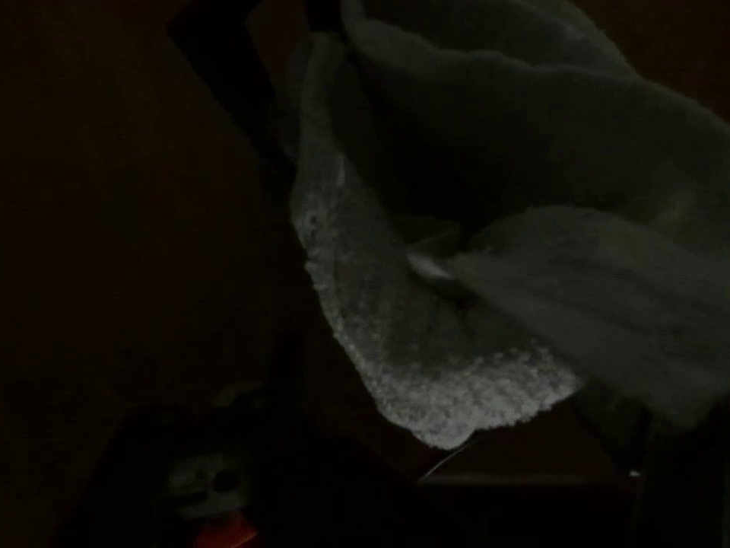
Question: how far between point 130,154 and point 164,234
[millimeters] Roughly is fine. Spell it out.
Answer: forty-six millimetres

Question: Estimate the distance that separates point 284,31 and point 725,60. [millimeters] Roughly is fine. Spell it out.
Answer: two hundred eighteen millimetres

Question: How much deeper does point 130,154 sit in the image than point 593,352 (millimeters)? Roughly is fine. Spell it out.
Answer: one hundred seventy-five millimetres

